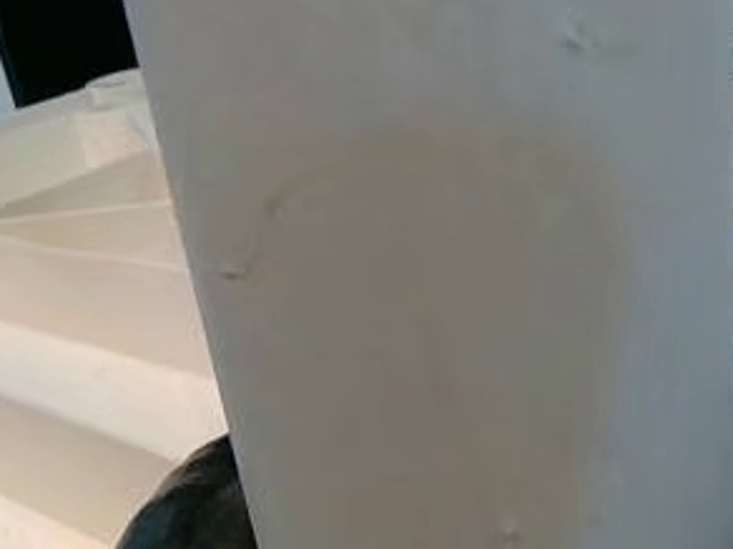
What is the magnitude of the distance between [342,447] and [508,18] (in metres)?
0.027

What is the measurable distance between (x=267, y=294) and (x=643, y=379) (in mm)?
23

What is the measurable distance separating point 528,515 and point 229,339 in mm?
21

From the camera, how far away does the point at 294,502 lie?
0.209ft

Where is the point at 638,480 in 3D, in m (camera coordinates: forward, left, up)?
(0.061, -0.017, -0.013)

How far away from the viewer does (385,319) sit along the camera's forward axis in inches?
2.30

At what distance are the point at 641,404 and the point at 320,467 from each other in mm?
20

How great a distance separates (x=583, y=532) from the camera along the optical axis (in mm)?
60

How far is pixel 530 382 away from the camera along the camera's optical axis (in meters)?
0.058

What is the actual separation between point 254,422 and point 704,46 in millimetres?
36

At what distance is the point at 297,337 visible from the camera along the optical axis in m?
0.061

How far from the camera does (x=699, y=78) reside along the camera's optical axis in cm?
6.0

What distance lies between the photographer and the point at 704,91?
0.061 m

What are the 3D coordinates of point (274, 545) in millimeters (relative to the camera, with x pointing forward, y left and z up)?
(66, 6, -18)

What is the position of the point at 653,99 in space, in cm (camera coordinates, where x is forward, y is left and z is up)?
(5.9, -1.7, 1.0)

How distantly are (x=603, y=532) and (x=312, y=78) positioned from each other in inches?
1.26

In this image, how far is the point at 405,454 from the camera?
6.0cm

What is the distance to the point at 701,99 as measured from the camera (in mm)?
61
